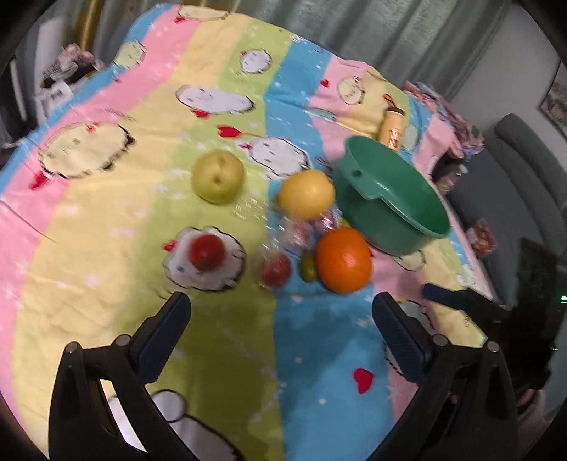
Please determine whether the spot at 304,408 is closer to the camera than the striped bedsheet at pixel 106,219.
Yes.
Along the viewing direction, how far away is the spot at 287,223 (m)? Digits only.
0.219
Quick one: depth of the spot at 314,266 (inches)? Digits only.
8.1
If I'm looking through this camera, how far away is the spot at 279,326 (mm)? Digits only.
167
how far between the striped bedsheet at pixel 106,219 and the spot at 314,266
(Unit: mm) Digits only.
210
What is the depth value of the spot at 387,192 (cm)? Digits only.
36.9
